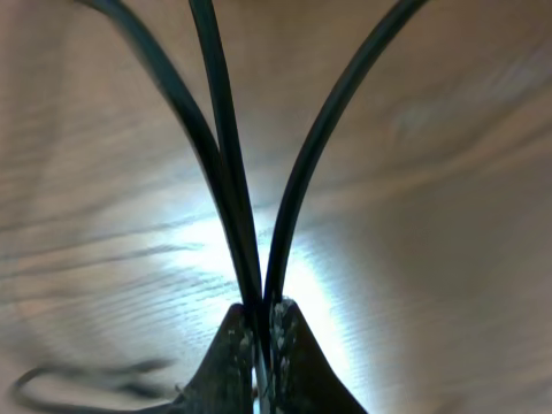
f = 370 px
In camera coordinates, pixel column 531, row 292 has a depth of 25.9 centimetres.
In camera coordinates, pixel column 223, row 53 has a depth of 18.4 centimetres.
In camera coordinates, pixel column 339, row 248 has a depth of 23.3 centimetres.
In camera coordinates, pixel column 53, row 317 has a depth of 23.5 centimetres.
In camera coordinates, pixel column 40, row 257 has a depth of 21.7 centimetres.
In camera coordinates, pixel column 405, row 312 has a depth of 25.7 centimetres.
